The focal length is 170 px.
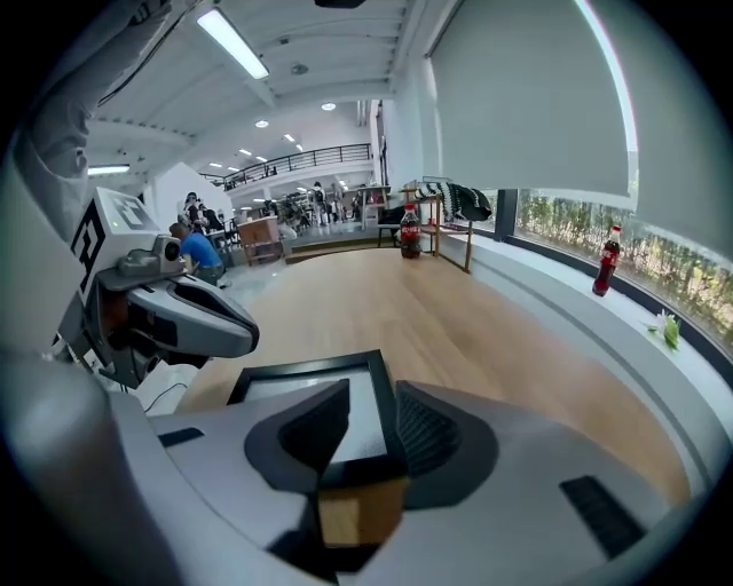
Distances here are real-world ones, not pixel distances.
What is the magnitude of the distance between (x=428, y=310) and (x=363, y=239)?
2.739 metres

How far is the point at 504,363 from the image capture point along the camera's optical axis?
6.04 inches

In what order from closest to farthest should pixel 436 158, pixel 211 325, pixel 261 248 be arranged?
1. pixel 211 325
2. pixel 436 158
3. pixel 261 248

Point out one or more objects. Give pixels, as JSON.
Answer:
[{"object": "cola bottle", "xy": [608, 262]}]

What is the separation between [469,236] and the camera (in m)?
1.031

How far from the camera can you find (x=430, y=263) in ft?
1.534

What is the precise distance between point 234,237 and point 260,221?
69.61 inches

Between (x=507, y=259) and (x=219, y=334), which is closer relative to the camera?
(x=219, y=334)

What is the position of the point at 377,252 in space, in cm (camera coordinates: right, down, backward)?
(2.7, -16.1, -62.7)

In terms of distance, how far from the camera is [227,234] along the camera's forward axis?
3204 mm

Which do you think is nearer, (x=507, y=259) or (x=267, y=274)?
(x=507, y=259)

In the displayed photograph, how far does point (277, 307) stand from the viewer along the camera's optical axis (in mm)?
310

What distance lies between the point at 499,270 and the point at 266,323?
1066mm

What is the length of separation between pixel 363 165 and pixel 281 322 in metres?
6.060

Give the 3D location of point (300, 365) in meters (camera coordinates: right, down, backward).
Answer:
(-0.076, 0.076, -0.175)

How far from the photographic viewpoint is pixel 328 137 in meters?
4.266

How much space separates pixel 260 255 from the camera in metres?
2.921

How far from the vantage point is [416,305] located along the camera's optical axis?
27.7cm
